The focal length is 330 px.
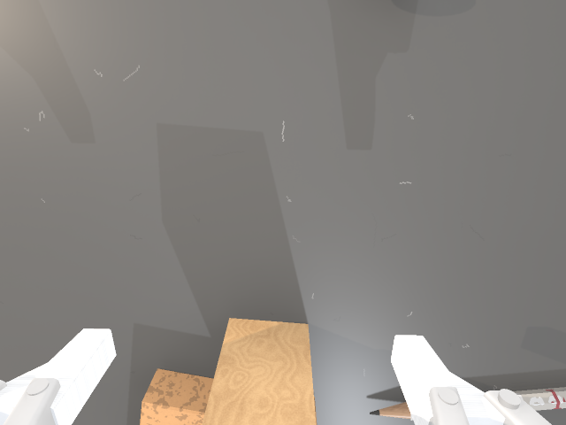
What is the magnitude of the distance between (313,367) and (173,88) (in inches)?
5.59

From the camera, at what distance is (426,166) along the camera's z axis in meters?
0.127

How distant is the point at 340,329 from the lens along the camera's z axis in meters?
0.156

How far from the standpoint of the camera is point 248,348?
5.43 inches

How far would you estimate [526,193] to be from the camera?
0.427ft

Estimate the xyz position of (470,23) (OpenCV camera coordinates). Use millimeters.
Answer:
(62, -63, 109)

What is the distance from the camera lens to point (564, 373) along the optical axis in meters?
0.163

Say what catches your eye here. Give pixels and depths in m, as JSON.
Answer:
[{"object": "block", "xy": [263, 375], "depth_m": 0.126}]

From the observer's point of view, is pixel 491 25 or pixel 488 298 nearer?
pixel 491 25

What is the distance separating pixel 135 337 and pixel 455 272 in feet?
0.500

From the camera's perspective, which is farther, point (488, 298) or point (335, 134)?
point (488, 298)

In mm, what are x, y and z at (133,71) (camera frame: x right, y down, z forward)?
(-53, -50, 117)

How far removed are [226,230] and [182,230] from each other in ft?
0.062

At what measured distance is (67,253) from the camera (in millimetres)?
144

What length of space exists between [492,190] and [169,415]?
17.0 centimetres

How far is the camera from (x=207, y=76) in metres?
0.117

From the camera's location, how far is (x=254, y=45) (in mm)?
113
